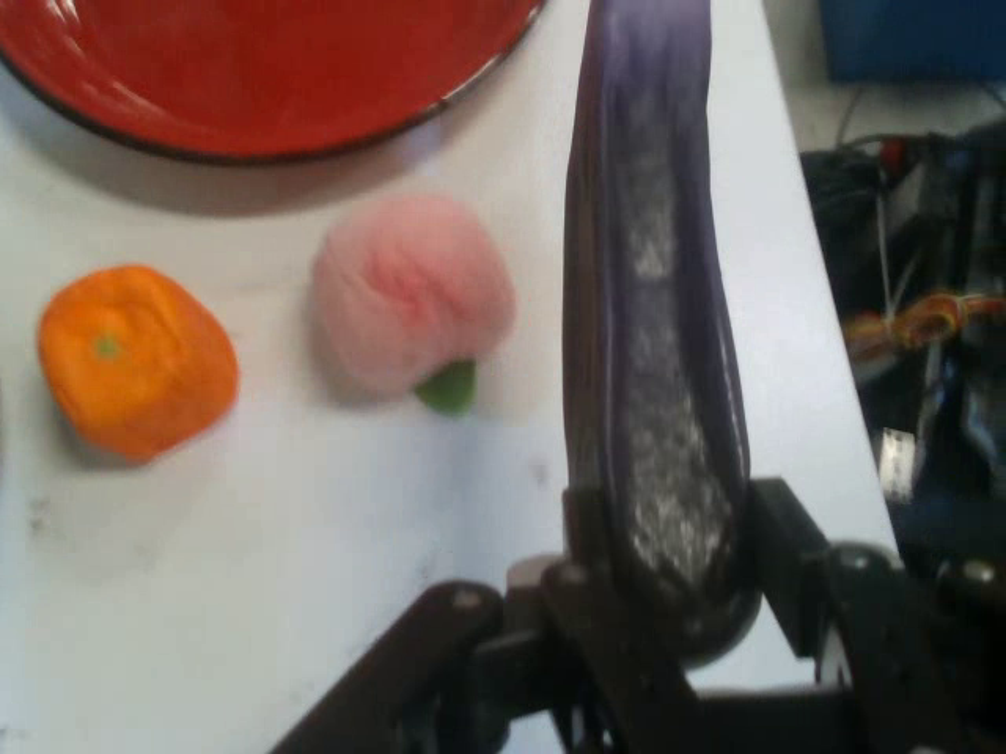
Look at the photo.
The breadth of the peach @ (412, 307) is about 6.7 cm.
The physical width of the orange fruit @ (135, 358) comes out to 6.3 cm.
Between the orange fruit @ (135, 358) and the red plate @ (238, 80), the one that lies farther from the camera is the red plate.
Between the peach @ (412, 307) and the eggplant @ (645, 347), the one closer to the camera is the eggplant.
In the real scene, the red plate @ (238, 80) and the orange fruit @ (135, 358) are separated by 13.8 cm, point to point.
